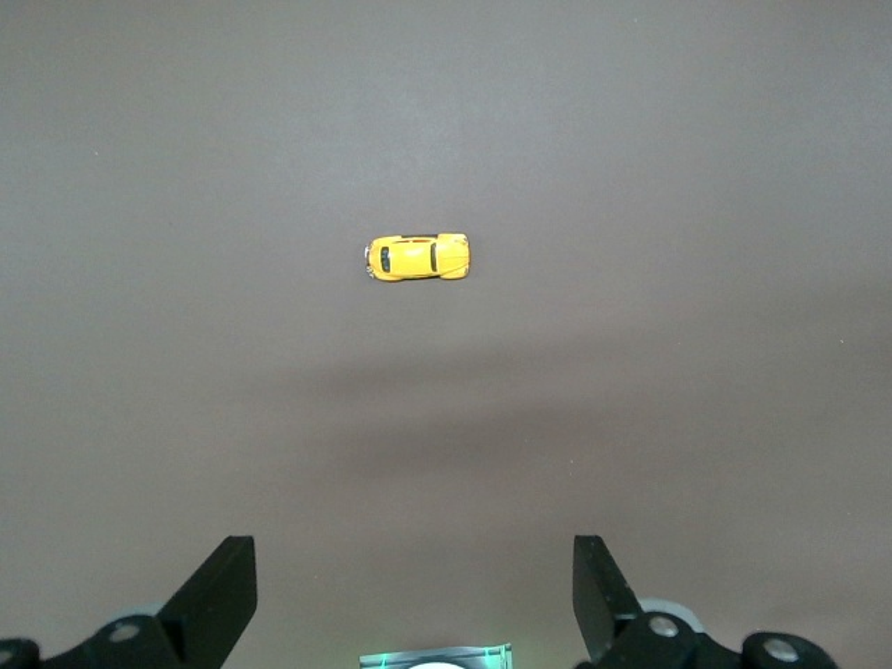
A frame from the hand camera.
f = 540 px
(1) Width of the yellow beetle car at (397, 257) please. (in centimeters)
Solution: 4.5cm
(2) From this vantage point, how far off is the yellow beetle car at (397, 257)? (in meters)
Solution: 0.571m
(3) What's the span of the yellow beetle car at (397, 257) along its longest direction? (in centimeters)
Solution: 11.1cm
